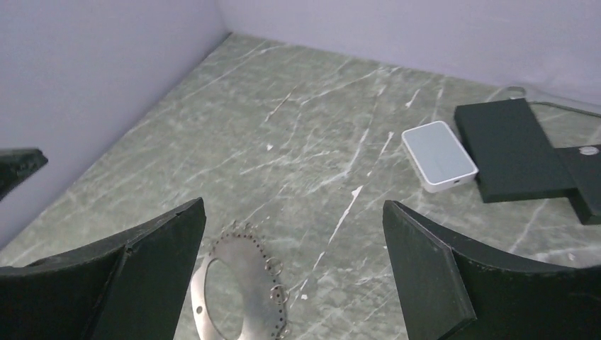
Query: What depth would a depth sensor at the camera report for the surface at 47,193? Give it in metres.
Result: 0.585 m
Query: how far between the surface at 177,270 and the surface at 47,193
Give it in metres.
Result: 0.649 m
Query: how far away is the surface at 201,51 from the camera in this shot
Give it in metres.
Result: 0.773 m
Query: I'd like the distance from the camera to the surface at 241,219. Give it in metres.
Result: 0.470 m
